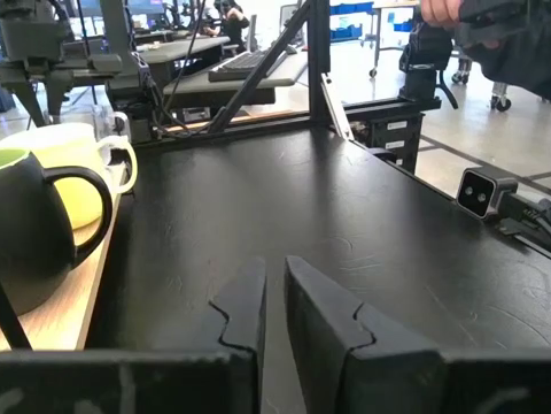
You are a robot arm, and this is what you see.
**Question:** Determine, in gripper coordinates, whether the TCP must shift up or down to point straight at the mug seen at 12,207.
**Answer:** Down

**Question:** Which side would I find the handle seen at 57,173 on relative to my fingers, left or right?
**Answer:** Left

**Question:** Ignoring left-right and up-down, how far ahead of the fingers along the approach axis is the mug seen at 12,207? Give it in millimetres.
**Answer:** 127mm

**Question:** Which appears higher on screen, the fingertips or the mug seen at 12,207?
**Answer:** The mug seen at 12,207

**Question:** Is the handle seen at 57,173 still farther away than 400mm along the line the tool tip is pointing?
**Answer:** No

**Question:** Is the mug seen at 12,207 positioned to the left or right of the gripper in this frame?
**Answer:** Left

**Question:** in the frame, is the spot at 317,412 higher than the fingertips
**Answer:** No

